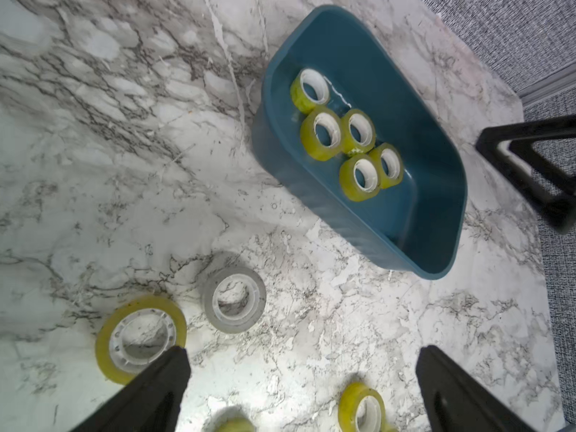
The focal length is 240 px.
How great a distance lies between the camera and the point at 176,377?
9.0cm

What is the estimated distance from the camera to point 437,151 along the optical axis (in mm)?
275

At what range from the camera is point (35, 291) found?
14.6 cm

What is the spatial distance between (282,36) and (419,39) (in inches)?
11.08

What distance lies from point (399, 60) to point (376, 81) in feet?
0.505

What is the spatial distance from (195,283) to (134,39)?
7.13 inches

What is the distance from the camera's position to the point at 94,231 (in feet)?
0.533

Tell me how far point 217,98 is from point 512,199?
58.4 cm

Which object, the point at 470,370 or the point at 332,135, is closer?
the point at 332,135

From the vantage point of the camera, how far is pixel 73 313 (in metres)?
0.152

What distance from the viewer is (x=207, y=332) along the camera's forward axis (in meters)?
0.183

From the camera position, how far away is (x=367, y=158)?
0.261 m

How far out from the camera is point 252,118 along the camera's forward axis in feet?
0.753

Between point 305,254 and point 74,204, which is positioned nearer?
point 74,204

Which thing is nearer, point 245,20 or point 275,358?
point 275,358

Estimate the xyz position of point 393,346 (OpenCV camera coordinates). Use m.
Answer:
(0.118, 0.137, 0.263)

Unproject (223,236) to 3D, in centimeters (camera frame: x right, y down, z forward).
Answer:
(-5.2, 1.6, 19.9)

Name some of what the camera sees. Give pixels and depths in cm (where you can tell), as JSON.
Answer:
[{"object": "box", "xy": [431, 269]}, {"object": "greyish clear roll", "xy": [233, 298]}, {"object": "yellow roll", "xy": [140, 338], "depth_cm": 16.5}]
